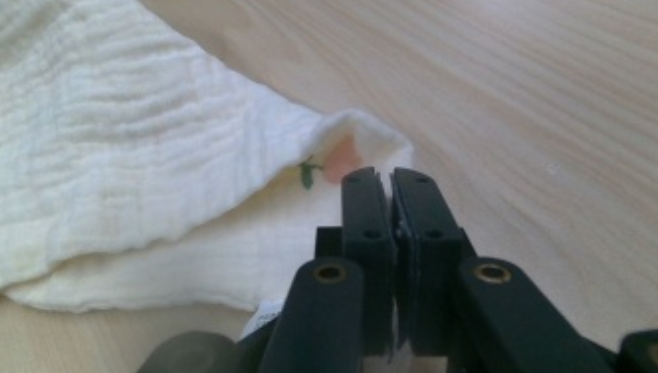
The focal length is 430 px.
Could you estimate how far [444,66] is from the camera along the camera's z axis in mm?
161

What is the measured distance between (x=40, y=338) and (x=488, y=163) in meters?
0.153

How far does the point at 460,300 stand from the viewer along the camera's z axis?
68 mm

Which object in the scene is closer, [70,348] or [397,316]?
[397,316]

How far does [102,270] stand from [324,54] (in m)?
0.115

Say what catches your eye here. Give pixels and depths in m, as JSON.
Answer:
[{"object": "cloth", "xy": [76, 120], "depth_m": 0.158}]

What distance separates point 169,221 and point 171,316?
31 millimetres

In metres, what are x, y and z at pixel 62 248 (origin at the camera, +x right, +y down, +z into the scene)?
(-0.086, 0.020, 0.142)

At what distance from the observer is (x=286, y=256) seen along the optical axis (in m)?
0.115

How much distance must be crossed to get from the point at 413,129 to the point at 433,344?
0.088 metres

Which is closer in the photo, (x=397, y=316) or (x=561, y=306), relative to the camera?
(x=397, y=316)

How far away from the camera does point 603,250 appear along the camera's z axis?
0.114 metres

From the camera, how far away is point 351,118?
0.129 metres

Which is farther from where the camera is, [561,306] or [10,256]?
[10,256]

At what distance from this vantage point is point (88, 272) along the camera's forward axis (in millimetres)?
143

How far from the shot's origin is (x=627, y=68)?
0.142 metres

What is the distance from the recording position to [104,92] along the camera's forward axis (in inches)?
6.25

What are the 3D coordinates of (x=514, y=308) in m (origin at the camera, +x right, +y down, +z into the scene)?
(0.026, 0.017, 0.060)
